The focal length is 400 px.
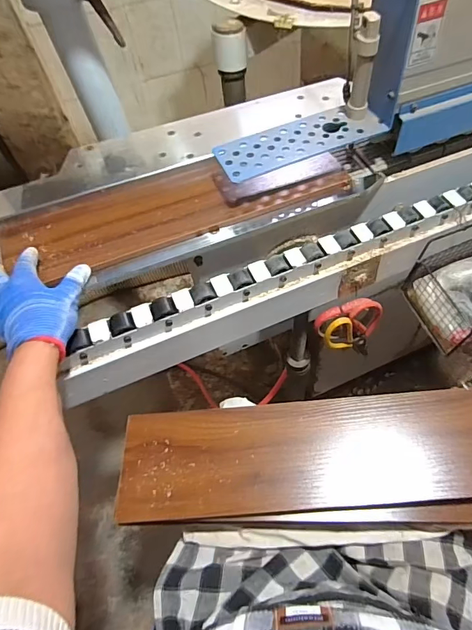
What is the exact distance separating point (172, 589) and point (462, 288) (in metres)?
0.574

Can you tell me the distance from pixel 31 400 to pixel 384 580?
0.424m

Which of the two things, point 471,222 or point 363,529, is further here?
point 471,222

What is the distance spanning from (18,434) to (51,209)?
328mm

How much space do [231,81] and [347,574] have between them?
3.532 ft

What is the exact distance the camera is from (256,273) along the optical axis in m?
0.500

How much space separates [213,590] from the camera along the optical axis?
447 mm

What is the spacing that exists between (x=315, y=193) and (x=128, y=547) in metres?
1.121

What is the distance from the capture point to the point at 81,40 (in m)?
0.620

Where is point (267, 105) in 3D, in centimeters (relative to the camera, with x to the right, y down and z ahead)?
(5.8, -33.9, 66.3)

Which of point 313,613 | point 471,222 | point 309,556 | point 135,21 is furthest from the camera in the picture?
point 135,21

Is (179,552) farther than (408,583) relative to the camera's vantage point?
Yes

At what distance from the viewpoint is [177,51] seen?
202.2 cm

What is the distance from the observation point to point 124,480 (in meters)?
0.460

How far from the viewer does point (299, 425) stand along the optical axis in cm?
45.7

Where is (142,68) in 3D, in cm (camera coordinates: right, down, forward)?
(-44.6, -122.8, 212.2)

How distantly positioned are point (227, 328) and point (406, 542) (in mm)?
351

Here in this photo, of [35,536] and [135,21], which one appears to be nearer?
[35,536]

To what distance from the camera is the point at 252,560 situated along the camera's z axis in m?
0.470

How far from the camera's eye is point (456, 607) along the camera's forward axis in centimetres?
40.6

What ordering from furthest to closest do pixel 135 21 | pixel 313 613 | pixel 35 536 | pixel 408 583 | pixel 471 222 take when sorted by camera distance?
pixel 135 21 > pixel 471 222 > pixel 408 583 > pixel 35 536 > pixel 313 613

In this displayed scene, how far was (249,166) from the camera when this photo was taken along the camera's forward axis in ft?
1.695

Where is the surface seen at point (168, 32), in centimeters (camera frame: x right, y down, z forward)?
(-29.8, -132.2, 198.0)
